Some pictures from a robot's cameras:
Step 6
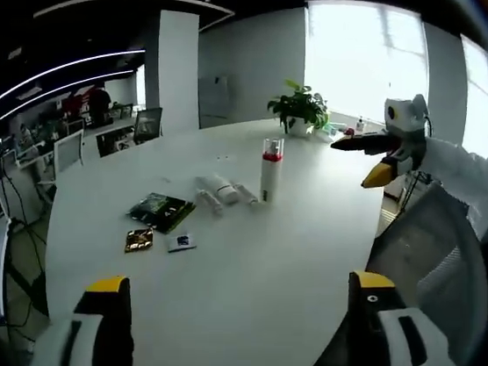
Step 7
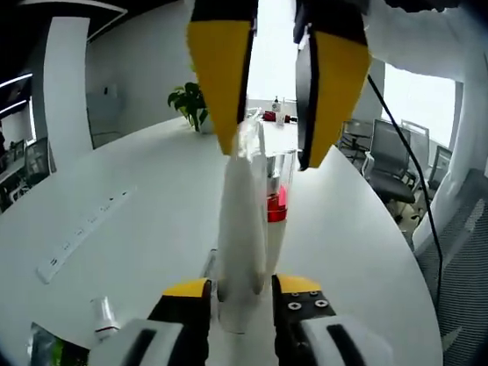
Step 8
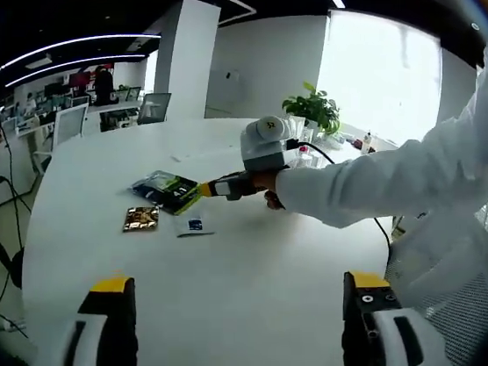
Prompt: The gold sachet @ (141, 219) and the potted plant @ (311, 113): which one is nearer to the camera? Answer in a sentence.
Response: Pretty sure it's the gold sachet.

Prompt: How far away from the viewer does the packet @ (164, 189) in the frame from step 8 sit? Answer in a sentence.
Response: I'd estimate 14.6 inches.

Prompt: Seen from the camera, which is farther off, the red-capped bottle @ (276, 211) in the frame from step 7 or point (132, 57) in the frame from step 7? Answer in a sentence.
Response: Point (132, 57) in the frame from step 7 is further.

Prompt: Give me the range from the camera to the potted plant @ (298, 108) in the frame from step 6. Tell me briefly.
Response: Estimated at 40.7 inches.

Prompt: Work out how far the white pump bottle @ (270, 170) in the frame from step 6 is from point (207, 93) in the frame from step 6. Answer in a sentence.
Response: They're about 142.7 inches apart.

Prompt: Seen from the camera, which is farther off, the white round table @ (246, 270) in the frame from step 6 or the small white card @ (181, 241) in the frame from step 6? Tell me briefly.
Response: The small white card, by depth.

